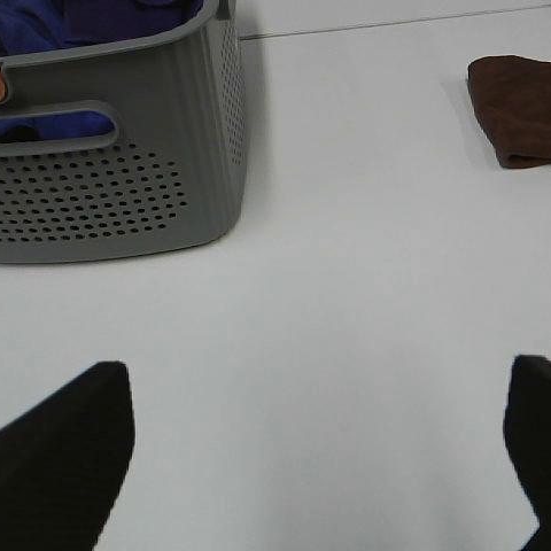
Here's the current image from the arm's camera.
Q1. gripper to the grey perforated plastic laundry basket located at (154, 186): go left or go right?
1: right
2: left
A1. 2

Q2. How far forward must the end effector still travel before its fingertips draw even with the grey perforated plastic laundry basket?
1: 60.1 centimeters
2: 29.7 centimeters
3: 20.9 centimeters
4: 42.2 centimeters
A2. 2

